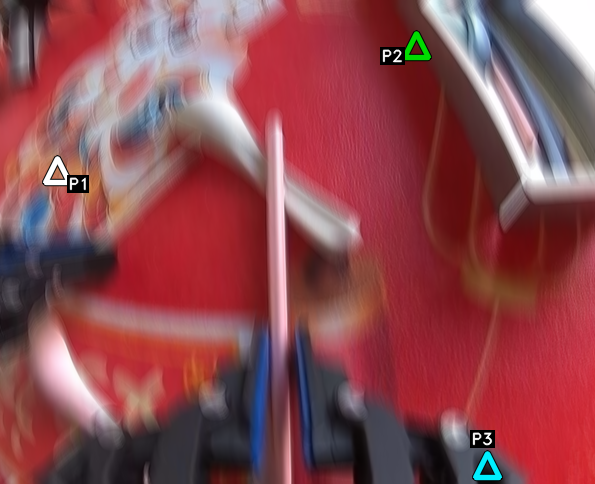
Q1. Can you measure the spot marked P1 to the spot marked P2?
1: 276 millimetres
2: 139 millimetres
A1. 1: 276 millimetres

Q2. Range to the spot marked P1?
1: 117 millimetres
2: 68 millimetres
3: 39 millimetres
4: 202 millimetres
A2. 4: 202 millimetres

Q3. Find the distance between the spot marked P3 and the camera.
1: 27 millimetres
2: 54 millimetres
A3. 2: 54 millimetres

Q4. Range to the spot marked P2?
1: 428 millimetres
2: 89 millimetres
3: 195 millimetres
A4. 3: 195 millimetres

